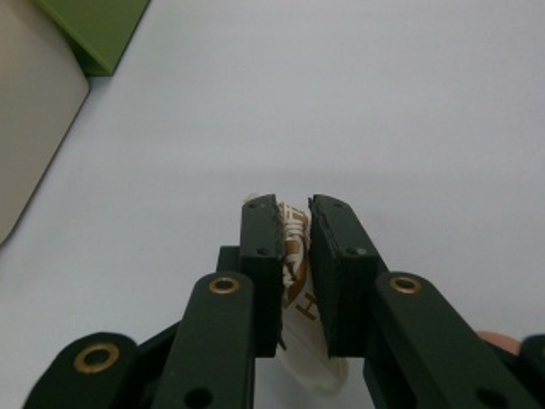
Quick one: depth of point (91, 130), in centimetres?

18.5

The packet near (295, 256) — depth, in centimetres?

9.0

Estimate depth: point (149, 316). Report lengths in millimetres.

129

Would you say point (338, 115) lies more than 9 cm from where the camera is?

yes

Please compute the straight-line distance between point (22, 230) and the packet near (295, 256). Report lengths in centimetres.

12.8

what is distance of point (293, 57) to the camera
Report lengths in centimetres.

20.5

